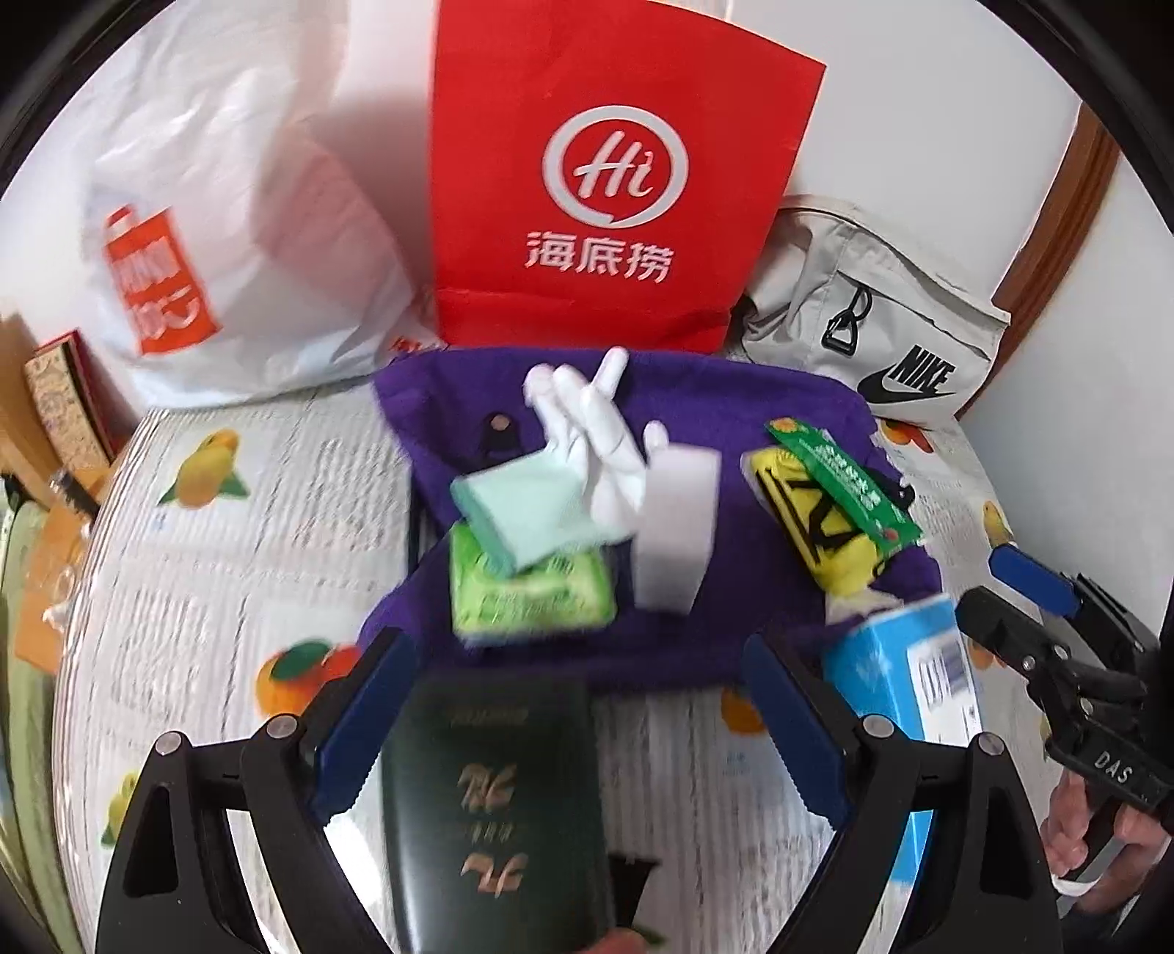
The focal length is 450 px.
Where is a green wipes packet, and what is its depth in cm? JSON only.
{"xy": [529, 594], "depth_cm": 20.1}
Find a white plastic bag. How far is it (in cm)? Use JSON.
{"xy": [235, 242], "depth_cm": 14.3}
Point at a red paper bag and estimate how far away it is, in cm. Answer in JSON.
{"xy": [616, 191], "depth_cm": 22.5}
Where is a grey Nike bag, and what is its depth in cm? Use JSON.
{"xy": [880, 330], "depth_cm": 30.0}
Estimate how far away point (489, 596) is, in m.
0.196
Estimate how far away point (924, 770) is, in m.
0.054
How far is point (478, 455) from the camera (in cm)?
26.5
